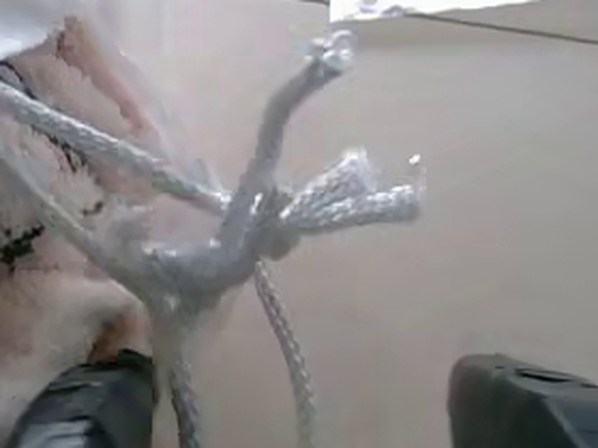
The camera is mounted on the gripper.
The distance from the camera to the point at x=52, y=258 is 4.3in.
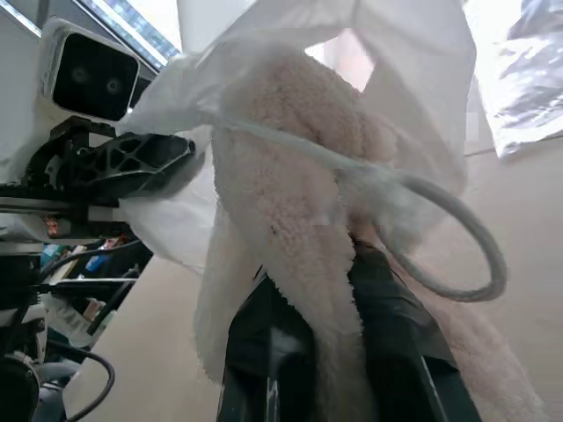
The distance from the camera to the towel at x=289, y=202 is 2.6in.
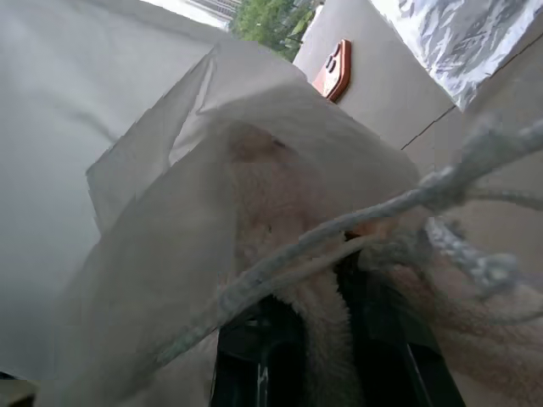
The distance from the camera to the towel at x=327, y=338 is 2.4in.
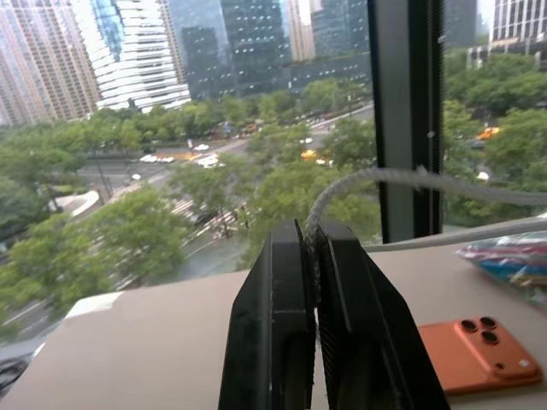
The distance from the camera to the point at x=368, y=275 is 2.7in.
